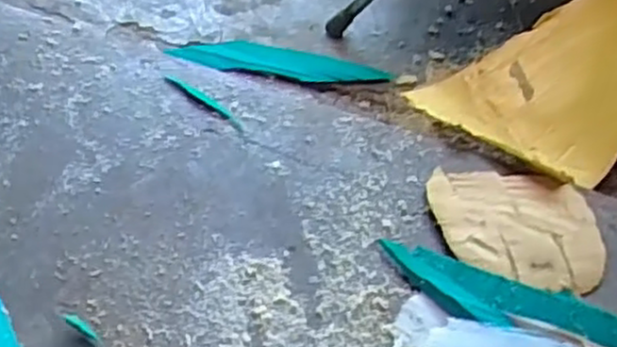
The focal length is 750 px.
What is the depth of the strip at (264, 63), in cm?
117.3
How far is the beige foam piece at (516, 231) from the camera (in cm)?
80.0
